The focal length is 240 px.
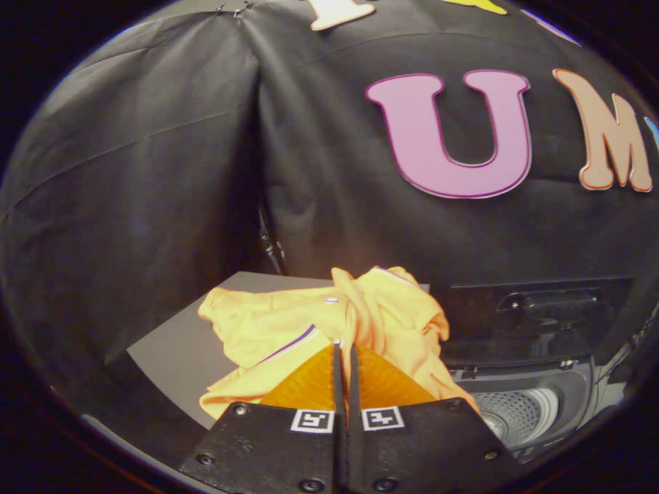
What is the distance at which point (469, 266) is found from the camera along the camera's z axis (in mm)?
448

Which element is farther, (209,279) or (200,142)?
(209,279)

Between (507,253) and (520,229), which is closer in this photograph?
(520,229)

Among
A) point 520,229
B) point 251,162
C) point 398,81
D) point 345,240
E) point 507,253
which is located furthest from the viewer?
point 345,240

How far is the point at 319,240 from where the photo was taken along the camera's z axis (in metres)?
0.557

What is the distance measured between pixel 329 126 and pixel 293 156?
10.8 centimetres

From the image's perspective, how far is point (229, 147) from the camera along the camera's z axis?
403 mm

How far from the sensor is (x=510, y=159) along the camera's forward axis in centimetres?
30.2

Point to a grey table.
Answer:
(177, 358)

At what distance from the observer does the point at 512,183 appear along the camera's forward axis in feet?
1.059

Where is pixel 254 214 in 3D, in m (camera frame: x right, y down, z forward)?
(-0.171, -0.083, 0.514)

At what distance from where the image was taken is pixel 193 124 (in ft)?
1.095

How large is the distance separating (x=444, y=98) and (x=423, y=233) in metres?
0.320

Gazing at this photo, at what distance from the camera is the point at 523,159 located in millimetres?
287

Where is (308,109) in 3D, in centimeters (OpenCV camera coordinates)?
(-5.2, -33.6, 42.7)

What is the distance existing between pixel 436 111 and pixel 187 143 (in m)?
0.452

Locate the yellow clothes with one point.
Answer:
[321,322]

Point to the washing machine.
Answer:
(525, 408)

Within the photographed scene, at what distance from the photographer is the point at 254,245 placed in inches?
20.71

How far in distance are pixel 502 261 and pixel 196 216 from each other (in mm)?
613
